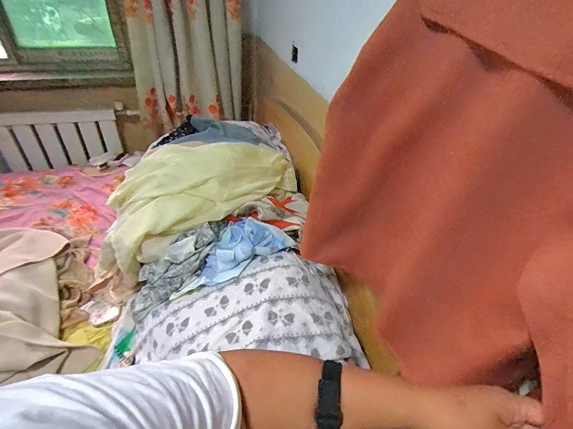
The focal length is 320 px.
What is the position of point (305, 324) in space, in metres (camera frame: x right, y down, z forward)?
(0.046, 0.266, 0.770)

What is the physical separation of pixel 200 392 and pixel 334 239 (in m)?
0.509

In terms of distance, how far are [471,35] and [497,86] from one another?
0.086 m

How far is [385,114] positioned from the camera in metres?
0.590

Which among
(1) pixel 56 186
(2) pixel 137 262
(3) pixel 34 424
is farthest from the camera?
(1) pixel 56 186

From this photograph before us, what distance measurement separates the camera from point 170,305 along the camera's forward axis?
0.877 meters

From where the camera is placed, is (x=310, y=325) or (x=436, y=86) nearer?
(x=436, y=86)

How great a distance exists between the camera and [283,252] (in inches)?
36.62

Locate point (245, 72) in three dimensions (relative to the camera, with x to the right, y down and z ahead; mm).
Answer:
(-233, -811, 1819)

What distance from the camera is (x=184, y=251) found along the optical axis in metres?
0.890

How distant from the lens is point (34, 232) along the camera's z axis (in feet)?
3.918

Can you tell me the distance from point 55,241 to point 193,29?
3.604ft

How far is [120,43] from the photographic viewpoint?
158.3cm

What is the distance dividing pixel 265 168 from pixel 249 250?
1.043 feet

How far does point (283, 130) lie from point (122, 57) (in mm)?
994

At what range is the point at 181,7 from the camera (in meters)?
1.407

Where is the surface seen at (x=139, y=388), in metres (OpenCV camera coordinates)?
(-0.122, 0.145, 0.265)

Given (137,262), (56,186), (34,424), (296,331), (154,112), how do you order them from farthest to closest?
(154,112) → (56,186) → (137,262) → (296,331) → (34,424)

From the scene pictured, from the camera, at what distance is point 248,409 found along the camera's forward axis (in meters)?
0.329

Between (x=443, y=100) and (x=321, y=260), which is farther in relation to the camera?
(x=321, y=260)

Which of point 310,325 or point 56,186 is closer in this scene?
point 310,325

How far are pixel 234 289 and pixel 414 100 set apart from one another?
0.606m

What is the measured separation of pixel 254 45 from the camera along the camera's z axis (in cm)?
178.1
